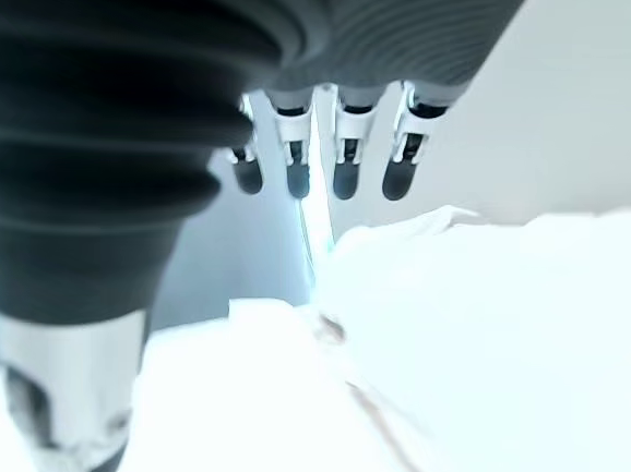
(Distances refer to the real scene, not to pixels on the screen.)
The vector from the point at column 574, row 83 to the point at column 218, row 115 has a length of 489mm.
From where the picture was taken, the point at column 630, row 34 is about 353mm away.
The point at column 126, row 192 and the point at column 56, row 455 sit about 70mm from each other.
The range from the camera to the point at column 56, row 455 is 77mm.
